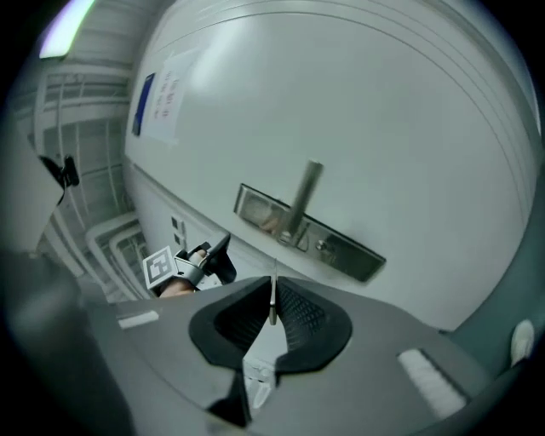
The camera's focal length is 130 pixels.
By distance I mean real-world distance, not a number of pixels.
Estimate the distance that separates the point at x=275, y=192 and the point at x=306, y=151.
About 0.090 m.
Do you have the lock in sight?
Yep.
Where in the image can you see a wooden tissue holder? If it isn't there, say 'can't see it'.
can't see it
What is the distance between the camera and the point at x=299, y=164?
About 0.206 m.
